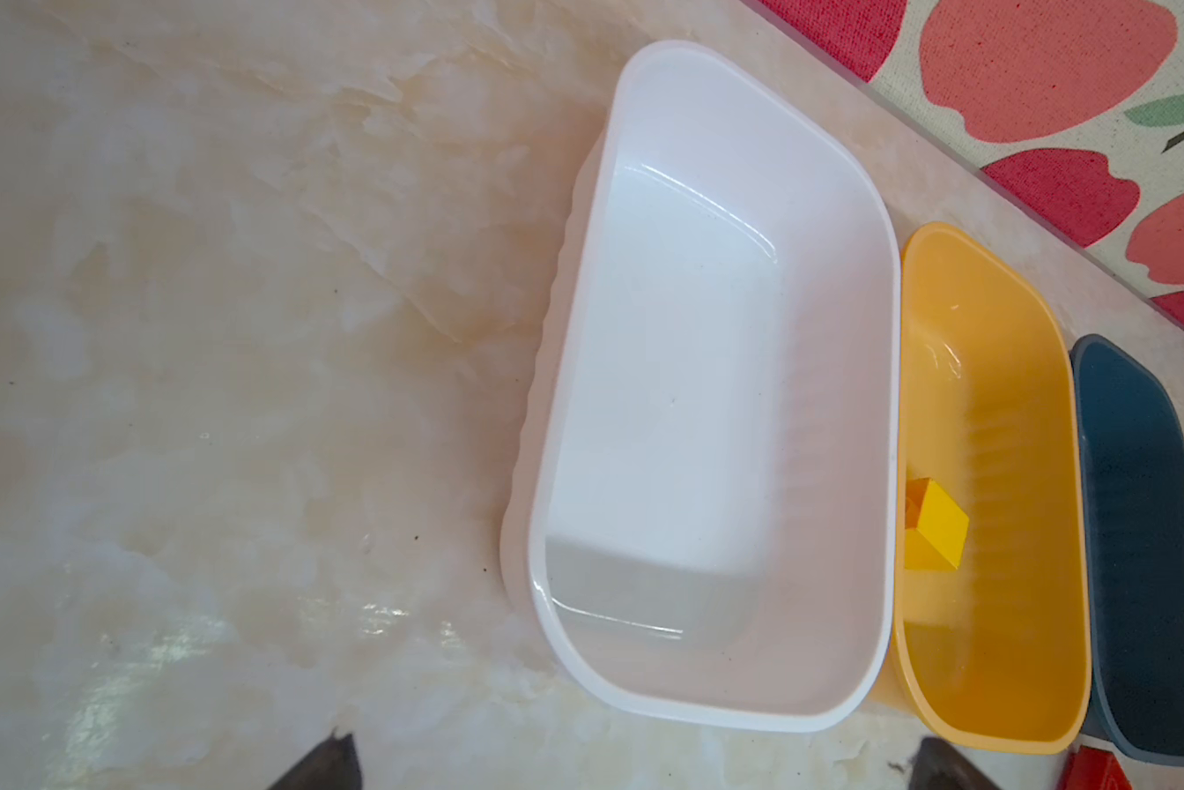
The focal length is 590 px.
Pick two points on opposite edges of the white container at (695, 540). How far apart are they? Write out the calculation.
Actual span ≈ 24.6 cm
Edges: (668, 717), (791, 108)
Span in the image = sqrt((791 - 668)^2 + (717 - 108)^2) = 621 px
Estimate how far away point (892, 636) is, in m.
0.25
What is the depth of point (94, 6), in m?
0.20
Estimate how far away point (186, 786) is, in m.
0.17
